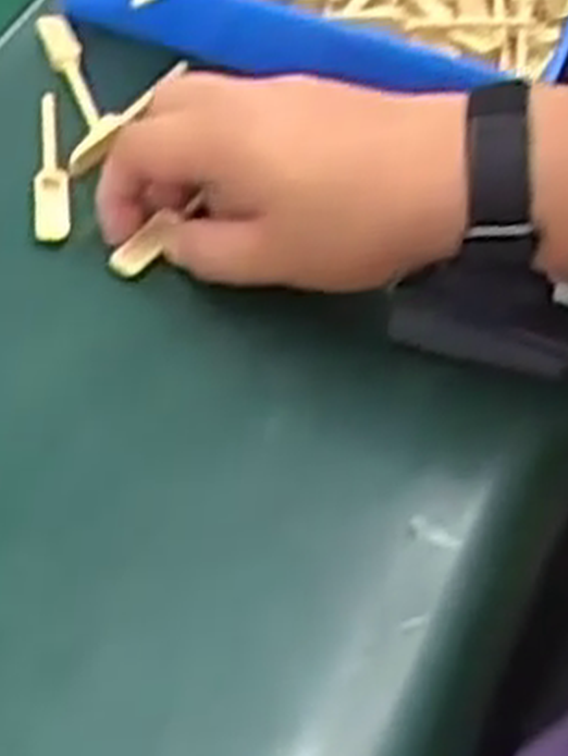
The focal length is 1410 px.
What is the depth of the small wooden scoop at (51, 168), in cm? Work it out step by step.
Edge pixels: (52, 91), (52, 245)
Physical span: about 6.5 cm
Span in pixels = 245 - 91 = 154 px
Depth = focal length * physical span / span in pixels = 1410 * 6.5 / 154 = 59.5 cm
